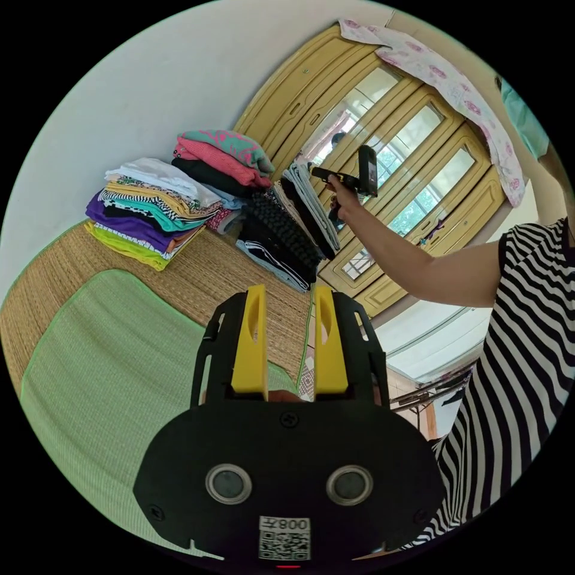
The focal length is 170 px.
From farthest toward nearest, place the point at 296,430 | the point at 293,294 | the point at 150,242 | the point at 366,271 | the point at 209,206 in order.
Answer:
the point at 366,271 → the point at 293,294 → the point at 209,206 → the point at 150,242 → the point at 296,430

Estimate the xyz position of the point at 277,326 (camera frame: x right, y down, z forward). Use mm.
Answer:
(-63, 151, 725)

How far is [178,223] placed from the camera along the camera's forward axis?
0.444 m

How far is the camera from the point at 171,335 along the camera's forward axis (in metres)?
0.455

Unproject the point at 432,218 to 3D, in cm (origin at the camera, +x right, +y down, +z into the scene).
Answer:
(117.5, -61.5, 102.5)

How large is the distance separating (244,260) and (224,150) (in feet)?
1.902

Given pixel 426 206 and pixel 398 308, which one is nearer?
pixel 426 206

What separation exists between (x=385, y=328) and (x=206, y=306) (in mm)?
2156

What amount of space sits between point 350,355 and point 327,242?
2.491 feet

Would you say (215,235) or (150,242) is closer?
(150,242)

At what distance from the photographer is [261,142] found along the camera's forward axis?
88.6 cm

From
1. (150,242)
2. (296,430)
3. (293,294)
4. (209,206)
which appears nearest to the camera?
(296,430)

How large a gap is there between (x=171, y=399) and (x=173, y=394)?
1.8 centimetres

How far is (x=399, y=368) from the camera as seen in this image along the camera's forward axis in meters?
2.762

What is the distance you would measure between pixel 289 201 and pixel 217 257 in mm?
443

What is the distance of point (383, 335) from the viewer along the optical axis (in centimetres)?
212.7

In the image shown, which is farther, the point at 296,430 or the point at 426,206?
the point at 426,206

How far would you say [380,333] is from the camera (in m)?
2.067

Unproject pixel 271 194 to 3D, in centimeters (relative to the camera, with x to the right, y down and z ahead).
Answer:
(-10.2, -48.6, 75.8)

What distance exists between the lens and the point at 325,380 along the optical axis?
0.064 metres

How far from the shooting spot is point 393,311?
6.047 feet

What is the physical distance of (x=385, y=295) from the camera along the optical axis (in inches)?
69.33

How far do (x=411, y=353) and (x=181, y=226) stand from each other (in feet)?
10.851
